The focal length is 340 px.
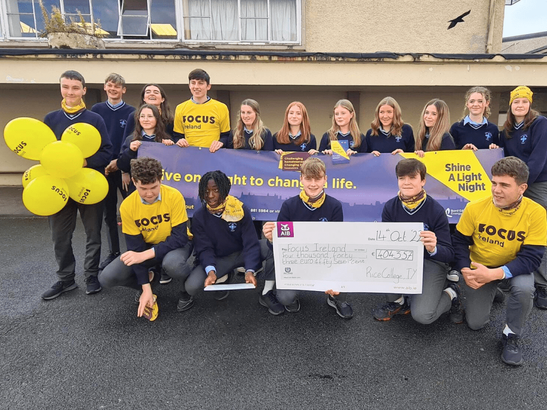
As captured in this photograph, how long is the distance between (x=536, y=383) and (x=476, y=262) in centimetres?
89

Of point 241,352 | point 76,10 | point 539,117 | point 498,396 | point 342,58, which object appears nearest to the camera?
point 498,396

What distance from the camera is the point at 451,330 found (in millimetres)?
2893

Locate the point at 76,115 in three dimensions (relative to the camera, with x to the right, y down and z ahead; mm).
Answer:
(-2073, -943, 3666)

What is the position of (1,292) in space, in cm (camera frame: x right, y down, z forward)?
(-288, 93, 371)

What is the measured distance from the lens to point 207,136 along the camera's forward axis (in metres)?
4.25

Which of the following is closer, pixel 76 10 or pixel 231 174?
pixel 231 174

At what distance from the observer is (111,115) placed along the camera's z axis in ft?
14.7

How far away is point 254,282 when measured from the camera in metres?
2.95

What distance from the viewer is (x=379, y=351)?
2.63 m

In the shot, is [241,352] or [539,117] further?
[539,117]

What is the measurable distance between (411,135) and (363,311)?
2276 mm

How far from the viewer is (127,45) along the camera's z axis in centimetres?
884

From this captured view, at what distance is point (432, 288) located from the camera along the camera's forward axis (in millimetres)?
2877

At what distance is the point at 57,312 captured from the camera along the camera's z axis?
3.28 metres

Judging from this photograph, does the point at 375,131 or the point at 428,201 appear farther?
the point at 375,131

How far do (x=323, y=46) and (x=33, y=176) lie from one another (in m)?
7.64

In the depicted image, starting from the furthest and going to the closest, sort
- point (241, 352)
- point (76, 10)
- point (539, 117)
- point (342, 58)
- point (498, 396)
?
point (76, 10)
point (342, 58)
point (539, 117)
point (241, 352)
point (498, 396)

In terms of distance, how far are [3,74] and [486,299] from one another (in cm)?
864

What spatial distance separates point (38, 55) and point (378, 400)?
312 inches

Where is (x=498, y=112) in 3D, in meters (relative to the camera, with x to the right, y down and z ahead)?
(5.64, -2.32, 8.46)

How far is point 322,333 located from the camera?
2.89 meters

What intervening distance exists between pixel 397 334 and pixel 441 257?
0.74 m
